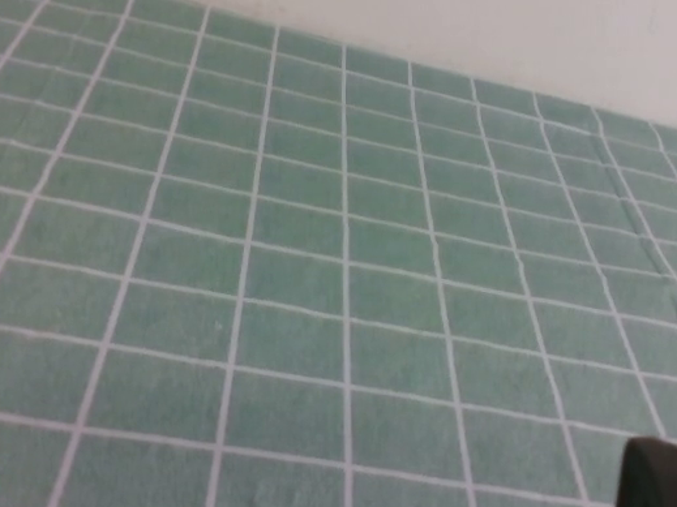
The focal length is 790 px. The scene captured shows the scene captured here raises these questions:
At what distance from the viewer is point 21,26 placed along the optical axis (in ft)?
1.430

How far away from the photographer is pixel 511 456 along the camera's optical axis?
0.300 m

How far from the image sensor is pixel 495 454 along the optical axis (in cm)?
29.9

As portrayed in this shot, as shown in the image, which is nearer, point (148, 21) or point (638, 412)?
point (638, 412)

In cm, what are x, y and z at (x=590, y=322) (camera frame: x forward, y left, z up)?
(37.5, -12.1, -3.3)

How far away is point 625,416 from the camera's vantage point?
13.15 inches

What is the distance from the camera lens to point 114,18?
0.469 metres

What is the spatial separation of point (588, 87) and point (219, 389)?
1.268ft

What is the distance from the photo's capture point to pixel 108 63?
0.432m

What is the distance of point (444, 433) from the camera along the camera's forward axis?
0.300m

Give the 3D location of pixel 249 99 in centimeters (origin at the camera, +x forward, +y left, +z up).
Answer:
(44.4, 4.9, 8.6)

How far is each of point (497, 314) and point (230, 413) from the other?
0.141m

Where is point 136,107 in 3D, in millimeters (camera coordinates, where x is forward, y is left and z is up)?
(408, 103, 74)

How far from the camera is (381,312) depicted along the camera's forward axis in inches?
13.46

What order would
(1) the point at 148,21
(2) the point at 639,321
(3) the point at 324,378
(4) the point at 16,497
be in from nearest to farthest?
(4) the point at 16,497 → (3) the point at 324,378 → (2) the point at 639,321 → (1) the point at 148,21

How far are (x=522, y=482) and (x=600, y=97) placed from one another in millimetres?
355

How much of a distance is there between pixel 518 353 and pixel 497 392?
0.029m

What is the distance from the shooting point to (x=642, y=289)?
40.8cm

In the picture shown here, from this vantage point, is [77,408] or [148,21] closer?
[77,408]

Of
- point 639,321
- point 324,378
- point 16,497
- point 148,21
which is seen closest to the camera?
point 16,497

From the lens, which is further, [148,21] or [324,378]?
[148,21]

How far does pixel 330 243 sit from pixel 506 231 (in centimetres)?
10.4
